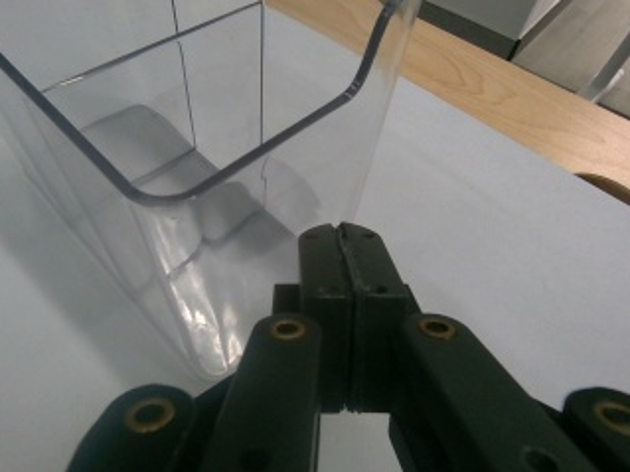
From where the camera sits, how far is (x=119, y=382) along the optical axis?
0.126m

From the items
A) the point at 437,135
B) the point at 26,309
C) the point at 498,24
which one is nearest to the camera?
the point at 26,309

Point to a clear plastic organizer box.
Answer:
[176,127]

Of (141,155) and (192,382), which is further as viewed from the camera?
(141,155)

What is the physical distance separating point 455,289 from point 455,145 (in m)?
0.079

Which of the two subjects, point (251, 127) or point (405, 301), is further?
point (251, 127)

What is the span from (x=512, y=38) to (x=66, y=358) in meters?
1.627

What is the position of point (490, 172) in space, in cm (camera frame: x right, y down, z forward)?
(7.9, -2.8, 19.6)

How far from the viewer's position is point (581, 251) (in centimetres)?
17.5

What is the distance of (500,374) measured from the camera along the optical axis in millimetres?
61

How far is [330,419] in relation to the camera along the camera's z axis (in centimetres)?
12.7

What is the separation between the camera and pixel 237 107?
207mm

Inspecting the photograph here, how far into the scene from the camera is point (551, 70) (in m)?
1.423

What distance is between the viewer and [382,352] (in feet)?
0.253

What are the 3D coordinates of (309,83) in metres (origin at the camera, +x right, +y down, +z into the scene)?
(-0.003, -0.078, 0.221)

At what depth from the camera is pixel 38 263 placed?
0.478 ft

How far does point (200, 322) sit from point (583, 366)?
0.128 metres

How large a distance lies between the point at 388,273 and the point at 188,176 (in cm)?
12.2
